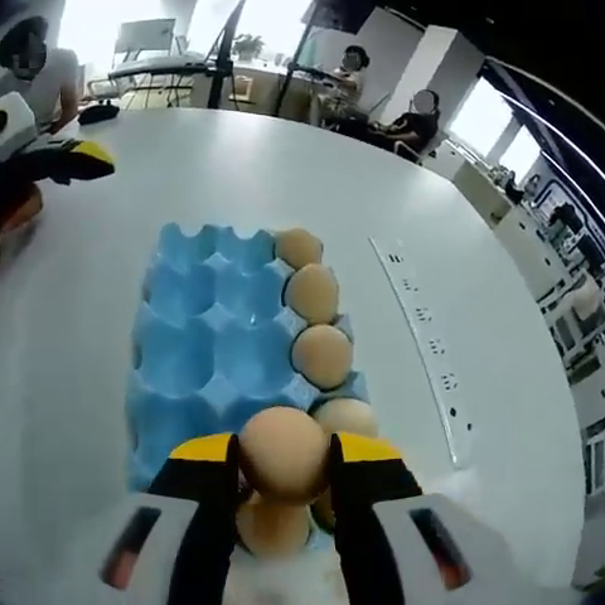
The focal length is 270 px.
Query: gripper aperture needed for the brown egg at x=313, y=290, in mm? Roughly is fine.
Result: 40 mm
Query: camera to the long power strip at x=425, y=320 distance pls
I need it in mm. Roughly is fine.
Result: 277 mm
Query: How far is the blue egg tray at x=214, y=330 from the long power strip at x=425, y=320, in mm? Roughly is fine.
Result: 237 mm
